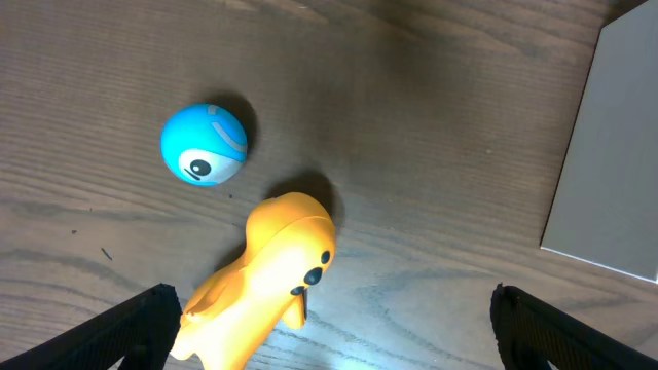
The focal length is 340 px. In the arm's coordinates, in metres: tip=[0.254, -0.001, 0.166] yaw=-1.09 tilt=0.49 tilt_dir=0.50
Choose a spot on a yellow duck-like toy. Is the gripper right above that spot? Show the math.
Yellow duck-like toy: pixel (250, 296)
Spot straight below the gripper: (331, 242)
Offset right in the picture ≈ -0.050 m
Offset up in the picture ≈ -0.034 m
Picture right, in the arm's axes = (cos(yaw), sin(yaw)) = (cos(-1.09), sin(-1.09)) = (0.462, -0.887)
Picture up, in the arm's axes = (-sin(yaw), cos(yaw)) = (0.887, 0.462)
Move = offset right × picture right + offset up × picture up = -0.050 × (0.462, -0.887) + (-0.034) × (0.887, 0.462) = (-0.053, 0.029) m
Goal = tip + move = (0.254, -0.001) + (-0.053, 0.029) = (0.201, 0.028) m
Distance to move = √((-0.053)² + 0.029²) = 0.060 m
Lined up (within 0.02 m)? 0.060 ≥ 0.02, so no
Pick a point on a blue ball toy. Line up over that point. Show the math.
Blue ball toy: pixel (204, 137)
Spot straight below the gripper: (331, 242)
Offset right in the picture ≈ -0.084 m
Offset up in the picture ≈ 0.069 m
Picture right, in the arm's axes = (cos(yaw), sin(yaw)) = (cos(-1.09), sin(-1.09)) = (0.462, -0.887)
Picture up, in the arm's axes = (-sin(yaw), cos(yaw)) = (0.887, 0.462)
Move = offset right × picture right + offset up × picture up = -0.084 × (0.462, -0.887) + 0.069 × (0.887, 0.462) = (0.022, 0.106) m
Goal = tip + move = (0.254, -0.001) + (0.022, 0.106) = (0.276, 0.105) m
Distance to move = √(0.022² + 0.106²) = 0.108 m
Lined up to begin with (within 0.02 m)? 0.108 ≥ 0.02, so no
